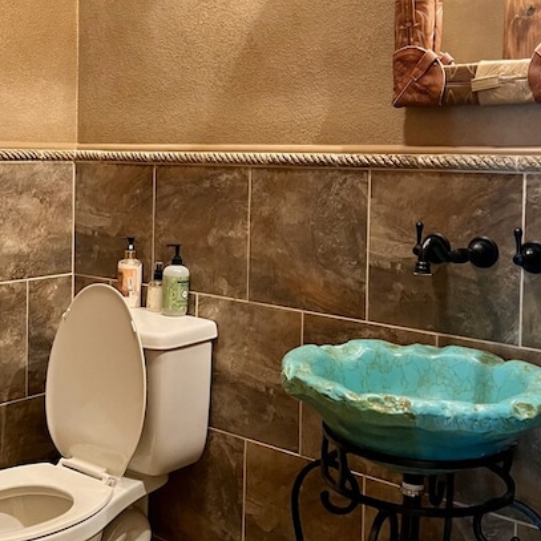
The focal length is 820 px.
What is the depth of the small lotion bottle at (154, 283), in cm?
224.0
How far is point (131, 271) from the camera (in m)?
2.270
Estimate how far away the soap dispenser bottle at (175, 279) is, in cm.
219.3
